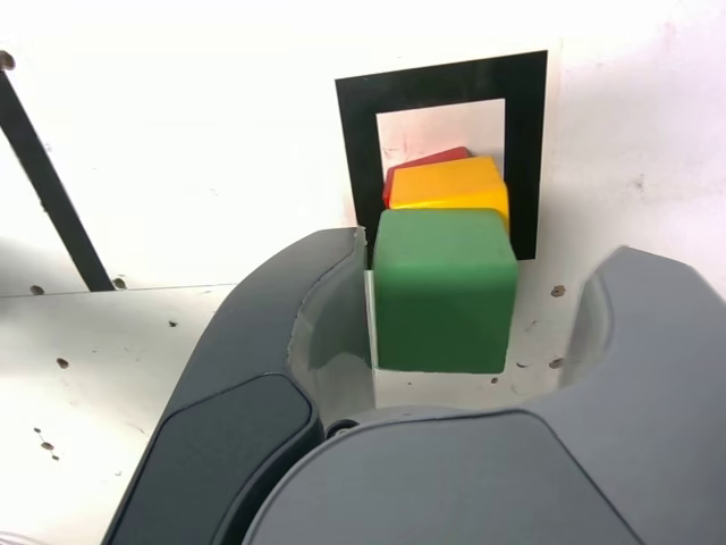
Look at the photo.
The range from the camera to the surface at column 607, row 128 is 20.8 centimetres.
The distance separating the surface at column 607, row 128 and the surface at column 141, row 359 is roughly 33.0 centimetres.
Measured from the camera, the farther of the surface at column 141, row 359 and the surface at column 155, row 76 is the surface at column 141, row 359.
